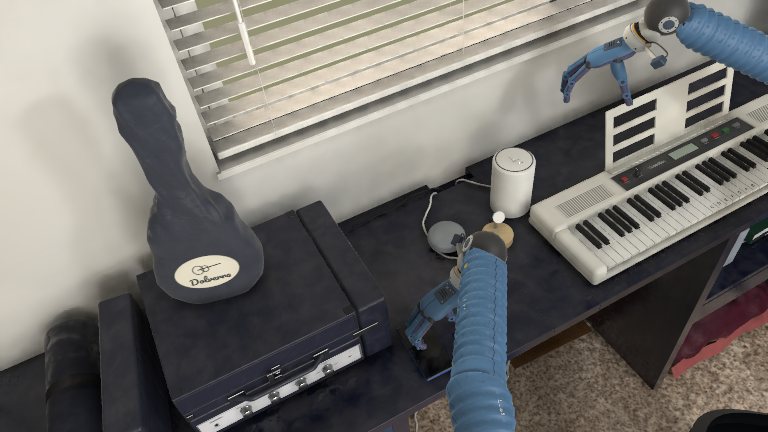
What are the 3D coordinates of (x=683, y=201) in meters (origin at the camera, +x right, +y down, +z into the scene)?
(0.750, -0.036, 1.466)

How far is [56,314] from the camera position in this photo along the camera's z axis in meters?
1.33

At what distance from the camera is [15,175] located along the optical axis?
1.09 m

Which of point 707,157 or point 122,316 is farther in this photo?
point 707,157

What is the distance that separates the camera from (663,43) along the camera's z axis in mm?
1780

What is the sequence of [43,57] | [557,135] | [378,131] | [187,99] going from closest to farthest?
[43,57], [187,99], [378,131], [557,135]

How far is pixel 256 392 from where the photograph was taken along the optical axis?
1166mm

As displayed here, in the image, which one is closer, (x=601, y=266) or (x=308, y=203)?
(x=601, y=266)

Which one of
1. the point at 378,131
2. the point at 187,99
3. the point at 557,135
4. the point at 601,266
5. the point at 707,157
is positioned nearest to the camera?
the point at 187,99

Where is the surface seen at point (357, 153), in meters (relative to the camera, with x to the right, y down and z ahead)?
(-0.066, -0.156, 1.464)

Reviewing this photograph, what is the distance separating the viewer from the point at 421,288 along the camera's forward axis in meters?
1.41

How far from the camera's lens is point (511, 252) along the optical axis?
146.3cm

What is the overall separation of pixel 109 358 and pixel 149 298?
0.468ft

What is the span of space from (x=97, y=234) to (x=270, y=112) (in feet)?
1.49

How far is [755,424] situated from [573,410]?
37.87 inches

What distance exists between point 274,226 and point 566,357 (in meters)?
1.36

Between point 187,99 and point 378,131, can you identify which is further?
point 378,131

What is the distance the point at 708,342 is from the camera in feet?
7.17

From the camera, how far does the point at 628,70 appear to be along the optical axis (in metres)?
1.78

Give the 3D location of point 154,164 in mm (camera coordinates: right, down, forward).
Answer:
(-375, -84, 958)

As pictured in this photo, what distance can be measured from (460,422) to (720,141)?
119.7 centimetres

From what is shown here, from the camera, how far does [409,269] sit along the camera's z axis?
1455 mm

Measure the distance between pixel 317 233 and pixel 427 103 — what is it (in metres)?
0.44
